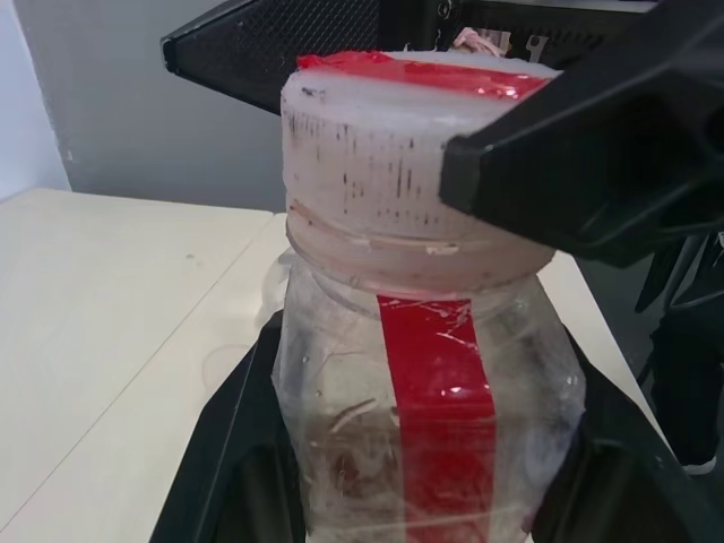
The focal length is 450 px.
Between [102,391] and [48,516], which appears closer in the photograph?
[48,516]

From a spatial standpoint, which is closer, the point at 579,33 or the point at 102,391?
the point at 579,33

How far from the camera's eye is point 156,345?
0.369m

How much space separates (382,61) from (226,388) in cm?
5.4

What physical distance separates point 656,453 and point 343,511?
0.140 feet

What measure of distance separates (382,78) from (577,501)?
2.54 inches

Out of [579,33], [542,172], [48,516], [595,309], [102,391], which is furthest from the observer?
[595,309]

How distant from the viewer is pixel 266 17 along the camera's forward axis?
0.298 ft

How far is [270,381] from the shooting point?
0.216 ft

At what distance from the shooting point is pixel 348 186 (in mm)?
53

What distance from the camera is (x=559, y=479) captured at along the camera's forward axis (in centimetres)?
6.2

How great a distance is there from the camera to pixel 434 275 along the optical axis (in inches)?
2.19

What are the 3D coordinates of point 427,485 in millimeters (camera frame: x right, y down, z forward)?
(8, 29, 60)

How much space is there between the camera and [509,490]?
0.198ft

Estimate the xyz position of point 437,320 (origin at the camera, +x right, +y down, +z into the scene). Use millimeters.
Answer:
(10, 6, 59)

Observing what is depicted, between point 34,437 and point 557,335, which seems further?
point 34,437

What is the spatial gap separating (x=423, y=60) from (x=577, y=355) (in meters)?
0.050

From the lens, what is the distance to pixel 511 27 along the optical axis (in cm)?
10.7

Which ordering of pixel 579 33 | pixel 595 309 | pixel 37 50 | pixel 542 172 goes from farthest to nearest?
pixel 37 50 → pixel 595 309 → pixel 579 33 → pixel 542 172

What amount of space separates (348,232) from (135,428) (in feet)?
1.003

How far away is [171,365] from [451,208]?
0.348 metres

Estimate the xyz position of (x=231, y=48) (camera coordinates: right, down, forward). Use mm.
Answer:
(-27, -46, 90)

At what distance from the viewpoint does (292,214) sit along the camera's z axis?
0.197 feet
